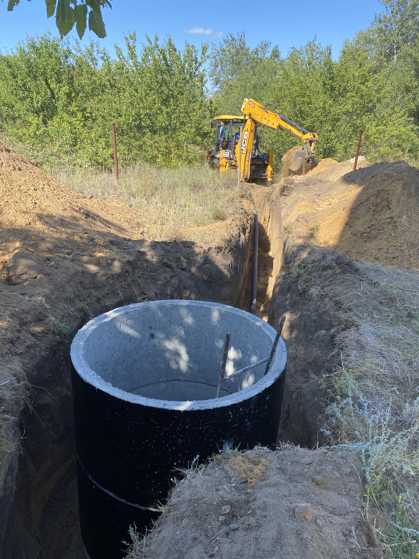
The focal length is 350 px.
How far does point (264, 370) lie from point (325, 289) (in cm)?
176

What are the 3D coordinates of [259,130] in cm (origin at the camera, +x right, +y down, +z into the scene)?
(297, -877, 2084)

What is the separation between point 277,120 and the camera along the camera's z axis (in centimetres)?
1190

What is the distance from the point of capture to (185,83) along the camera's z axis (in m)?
15.0

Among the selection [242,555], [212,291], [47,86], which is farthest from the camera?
[47,86]

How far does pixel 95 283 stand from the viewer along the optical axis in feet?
14.4

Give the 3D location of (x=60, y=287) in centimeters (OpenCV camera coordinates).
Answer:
(-168, 9, 400)

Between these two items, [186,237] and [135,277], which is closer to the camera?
[135,277]

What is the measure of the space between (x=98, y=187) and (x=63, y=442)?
721 cm

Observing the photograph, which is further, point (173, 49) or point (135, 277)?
point (173, 49)

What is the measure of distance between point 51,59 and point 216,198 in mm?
13314

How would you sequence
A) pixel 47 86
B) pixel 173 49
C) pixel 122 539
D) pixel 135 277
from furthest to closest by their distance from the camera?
1. pixel 47 86
2. pixel 173 49
3. pixel 135 277
4. pixel 122 539

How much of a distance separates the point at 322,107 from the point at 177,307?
14095mm

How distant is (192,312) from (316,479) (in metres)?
2.28

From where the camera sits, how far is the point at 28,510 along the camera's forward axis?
324 centimetres

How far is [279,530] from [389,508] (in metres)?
0.66

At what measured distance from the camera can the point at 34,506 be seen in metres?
3.38

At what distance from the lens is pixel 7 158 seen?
6.02m

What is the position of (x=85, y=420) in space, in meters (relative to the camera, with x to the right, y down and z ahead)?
(-0.98, 1.11, 2.79)

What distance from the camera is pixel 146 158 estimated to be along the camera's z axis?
1580cm

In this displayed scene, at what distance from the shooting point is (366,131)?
1452 centimetres

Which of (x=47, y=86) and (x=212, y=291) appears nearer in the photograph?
(x=212, y=291)

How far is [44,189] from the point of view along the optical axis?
6.09 m
